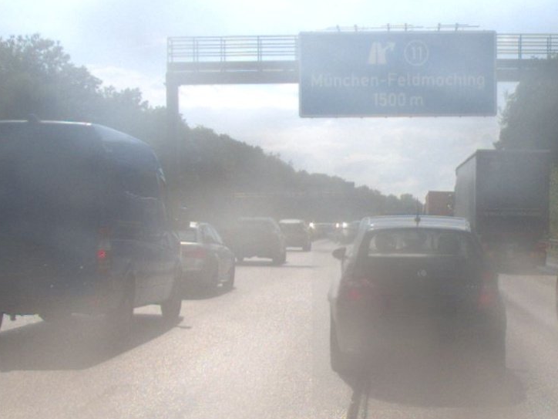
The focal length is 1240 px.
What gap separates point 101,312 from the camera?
16.3 metres

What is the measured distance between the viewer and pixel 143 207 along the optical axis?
17.4 metres

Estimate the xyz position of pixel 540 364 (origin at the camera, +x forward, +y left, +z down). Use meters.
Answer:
(13.43, -2.86, 1.62)

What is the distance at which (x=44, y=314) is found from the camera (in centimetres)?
1541

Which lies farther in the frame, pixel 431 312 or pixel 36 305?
pixel 36 305

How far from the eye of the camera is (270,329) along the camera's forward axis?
17956 mm

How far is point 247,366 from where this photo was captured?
13.4 meters

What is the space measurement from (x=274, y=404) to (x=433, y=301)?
6.07 ft

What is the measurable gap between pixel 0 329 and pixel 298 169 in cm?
3572

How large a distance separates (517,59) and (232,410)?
41600mm

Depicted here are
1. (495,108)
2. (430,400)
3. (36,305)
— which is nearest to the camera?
(430,400)

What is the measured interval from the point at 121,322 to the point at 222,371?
3.11 meters

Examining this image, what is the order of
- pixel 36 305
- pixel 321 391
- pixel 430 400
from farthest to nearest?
pixel 36 305 > pixel 321 391 > pixel 430 400

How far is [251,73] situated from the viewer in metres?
51.1

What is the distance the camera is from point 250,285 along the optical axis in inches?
1172

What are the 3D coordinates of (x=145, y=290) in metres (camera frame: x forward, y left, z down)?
(17.37, 1.82, 1.06)

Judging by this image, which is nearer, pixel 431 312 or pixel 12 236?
pixel 431 312

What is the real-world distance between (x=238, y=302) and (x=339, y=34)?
92.3ft

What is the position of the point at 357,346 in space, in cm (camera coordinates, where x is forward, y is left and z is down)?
(1150, -72, 120)

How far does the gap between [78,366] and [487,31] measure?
3902 cm

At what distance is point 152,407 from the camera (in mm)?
10181

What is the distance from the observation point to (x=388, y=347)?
11511 mm
